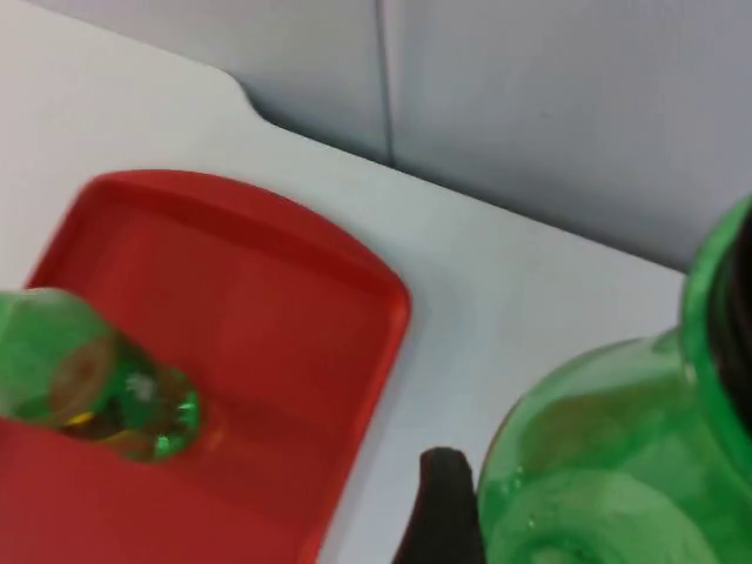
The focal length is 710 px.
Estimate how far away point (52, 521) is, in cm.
46.3
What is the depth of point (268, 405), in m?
0.477
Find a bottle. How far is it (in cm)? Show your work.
Pixel: (76, 378)
Edge pixels: (73, 437), (110, 326)
Size in pixels = √((110 − 73)² + (437 − 326)²) = 117 px
Physical size ≈ 5.7 cm
Distance from the camera = focal length × physical size / size in pixels = 710 × 5.7 / 117 = 34.6 cm
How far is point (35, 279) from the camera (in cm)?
50.5
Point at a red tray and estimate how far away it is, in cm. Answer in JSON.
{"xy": [252, 294], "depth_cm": 50.3}
